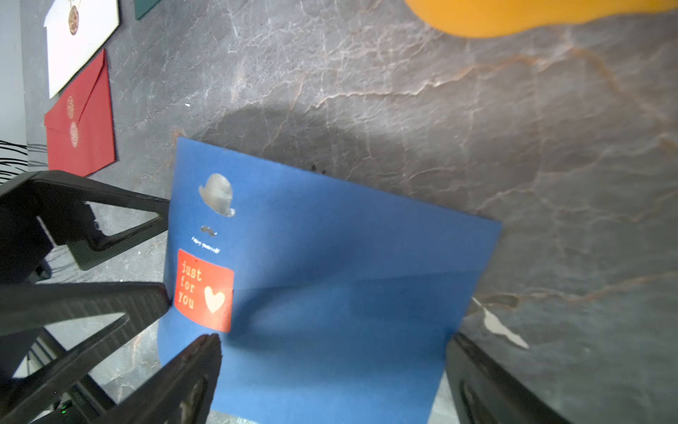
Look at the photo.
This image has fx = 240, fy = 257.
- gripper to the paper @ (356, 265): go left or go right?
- right
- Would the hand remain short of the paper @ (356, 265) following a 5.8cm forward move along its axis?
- no
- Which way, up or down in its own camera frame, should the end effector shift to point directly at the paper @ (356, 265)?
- up
